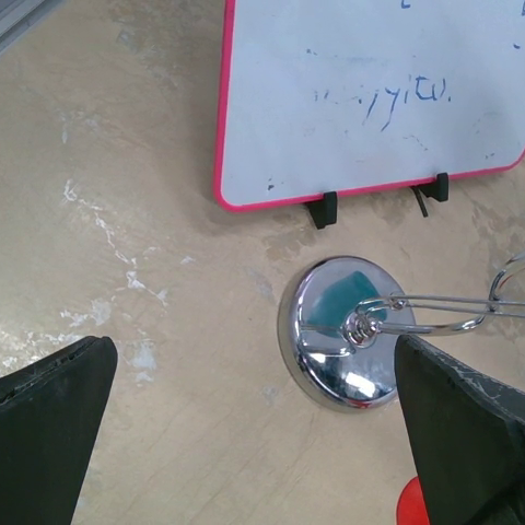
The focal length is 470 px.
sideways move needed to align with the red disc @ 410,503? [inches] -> 5.2 in to the right, approximately.
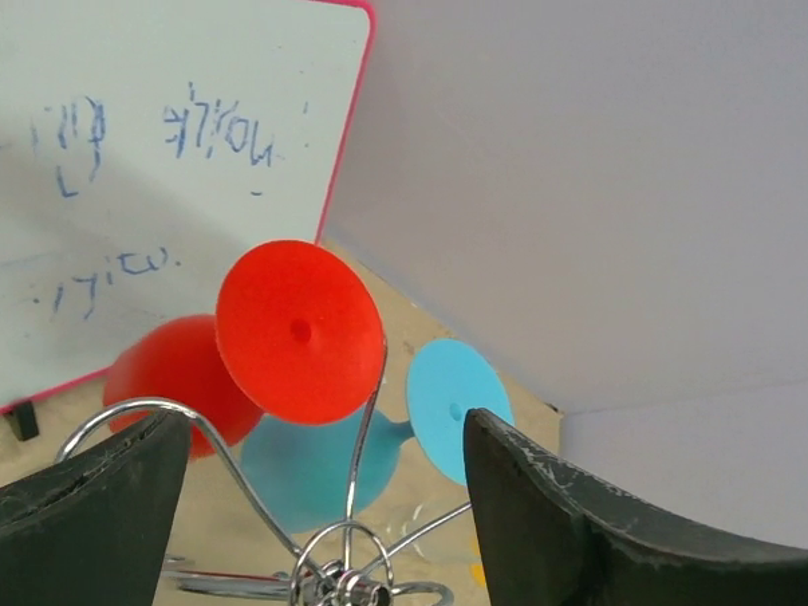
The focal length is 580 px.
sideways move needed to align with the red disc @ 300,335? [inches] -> 0.5 in to the left, approximately.
